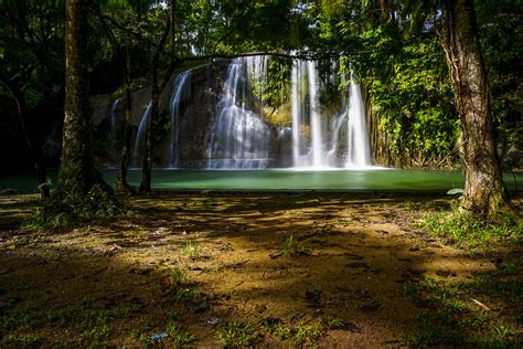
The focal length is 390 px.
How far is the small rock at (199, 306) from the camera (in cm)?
250.2
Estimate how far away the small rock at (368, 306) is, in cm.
245.1
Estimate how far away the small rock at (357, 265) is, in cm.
321.1
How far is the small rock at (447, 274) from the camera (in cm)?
294.9
